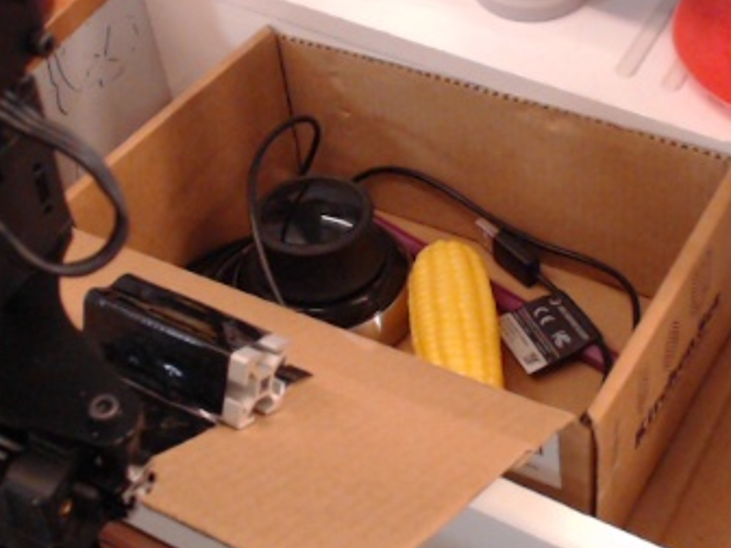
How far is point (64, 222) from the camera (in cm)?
26.1
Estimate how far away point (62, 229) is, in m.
0.261
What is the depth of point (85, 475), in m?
0.250
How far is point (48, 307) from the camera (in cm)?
25.2
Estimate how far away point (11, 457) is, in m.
0.257
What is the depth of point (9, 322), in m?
0.249
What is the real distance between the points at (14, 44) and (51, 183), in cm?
4.6
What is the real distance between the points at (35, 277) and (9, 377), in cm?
2.3
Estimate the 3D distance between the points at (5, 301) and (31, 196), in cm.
2.2
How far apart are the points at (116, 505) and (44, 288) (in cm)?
4.4
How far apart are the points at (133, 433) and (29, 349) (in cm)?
2.7
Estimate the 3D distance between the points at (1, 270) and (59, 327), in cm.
1.5
